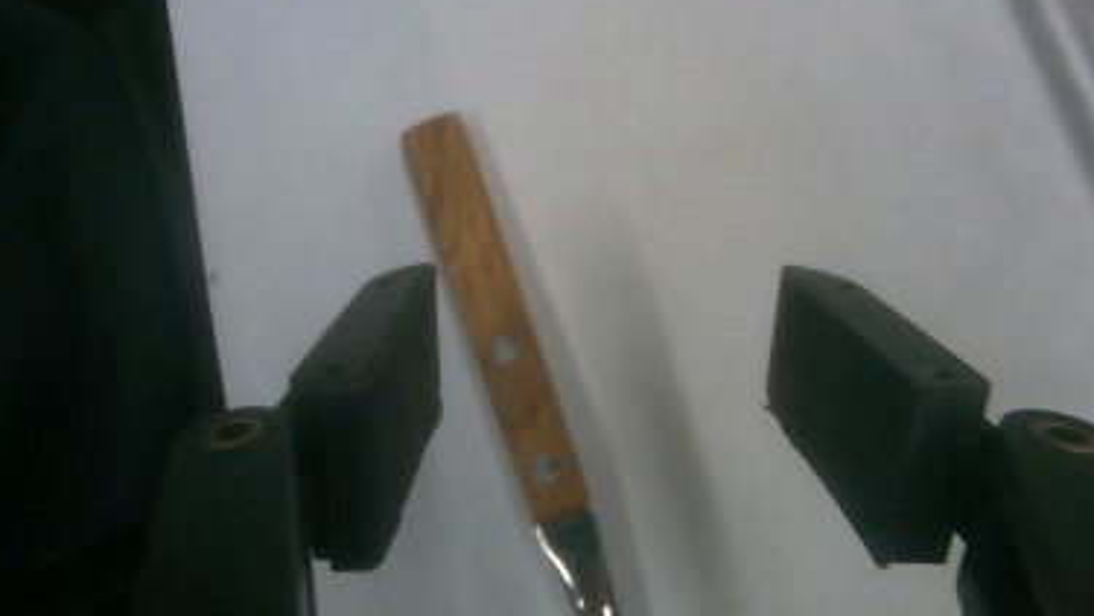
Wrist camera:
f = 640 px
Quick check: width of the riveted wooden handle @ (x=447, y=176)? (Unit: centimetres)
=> 1.3
